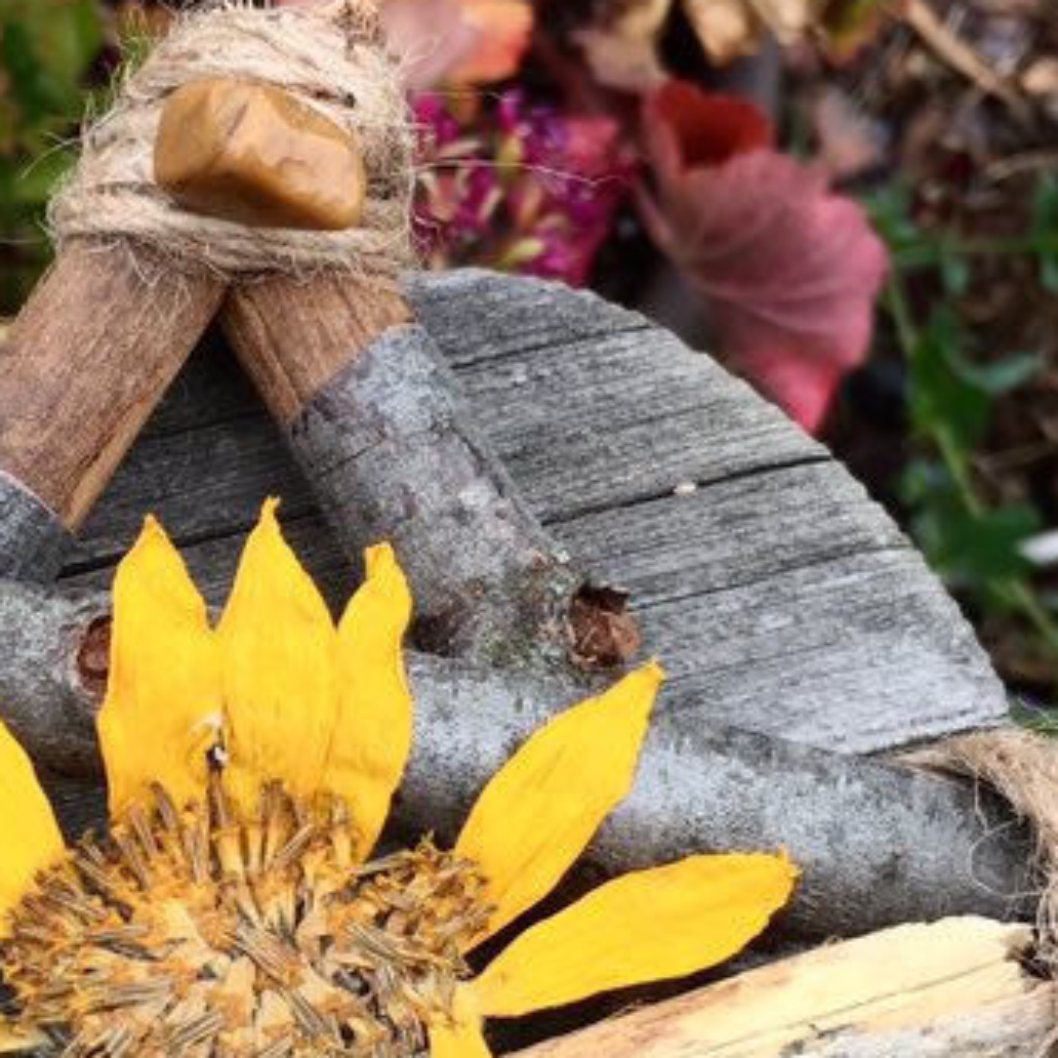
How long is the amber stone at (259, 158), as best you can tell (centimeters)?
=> 2.0 cm.
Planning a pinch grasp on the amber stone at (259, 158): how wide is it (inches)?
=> 0.5 in.
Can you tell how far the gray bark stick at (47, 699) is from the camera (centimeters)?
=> 33.0 cm.
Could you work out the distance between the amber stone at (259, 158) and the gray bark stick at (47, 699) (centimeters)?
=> 5.3 cm.
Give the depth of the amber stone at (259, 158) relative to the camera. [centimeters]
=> 33.3 cm.
